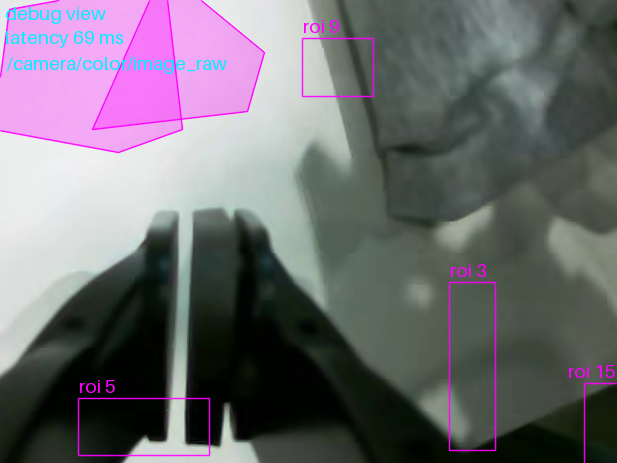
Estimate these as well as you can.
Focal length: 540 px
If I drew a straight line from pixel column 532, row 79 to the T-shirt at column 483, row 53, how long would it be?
In the real scene, pixel column 532, row 79 and the T-shirt at column 483, row 53 are separated by 2.4 centimeters, point to point.
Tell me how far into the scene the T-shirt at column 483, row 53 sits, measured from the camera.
The T-shirt at column 483, row 53 is at a depth of 18.1 centimeters.
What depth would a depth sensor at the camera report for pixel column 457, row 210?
Pixel column 457, row 210 lies at roughly 18.5 centimeters from the camera.
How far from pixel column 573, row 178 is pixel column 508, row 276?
As the crow flies, pixel column 508, row 276 to pixel column 573, row 178 is 4.4 centimeters.
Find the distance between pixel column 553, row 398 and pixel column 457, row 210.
The distance separating pixel column 553, row 398 and pixel column 457, row 210 is roughly 10.2 centimeters.
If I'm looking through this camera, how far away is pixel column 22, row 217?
Pixel column 22, row 217 lies at roughly 13.5 centimeters from the camera.
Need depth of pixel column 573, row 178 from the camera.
The depth of pixel column 573, row 178 is 22.3 centimeters.
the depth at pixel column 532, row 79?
From the lens, pixel column 532, row 79 is about 19.5 centimeters away.
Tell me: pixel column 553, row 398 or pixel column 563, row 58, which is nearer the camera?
Between pixel column 553, row 398 and pixel column 563, row 58, the lens is nearest to pixel column 563, row 58.
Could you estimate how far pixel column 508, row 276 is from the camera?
Measured from the camera, pixel column 508, row 276 is 21.5 centimeters away.
